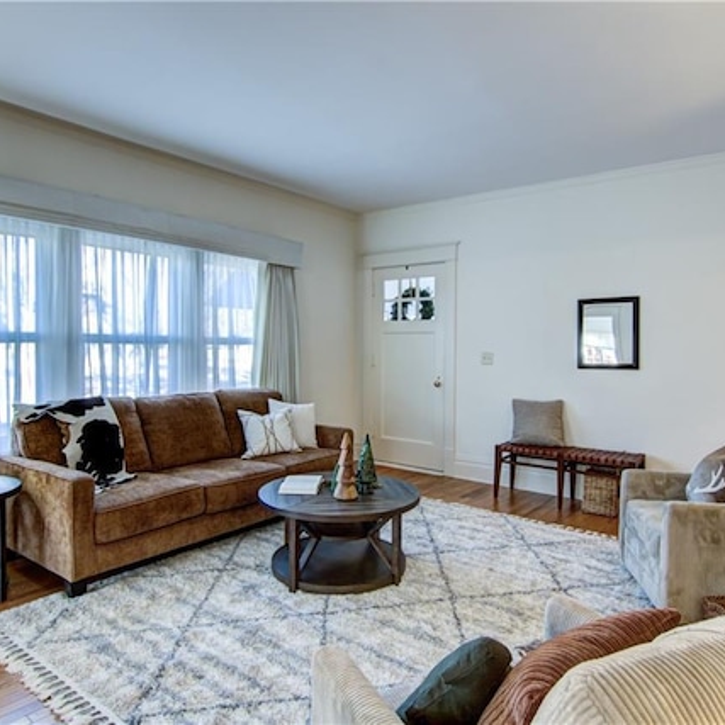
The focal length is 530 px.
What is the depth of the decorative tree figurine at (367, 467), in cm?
301.2
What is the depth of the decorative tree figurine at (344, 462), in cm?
290.2
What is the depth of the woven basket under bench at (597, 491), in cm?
414.8
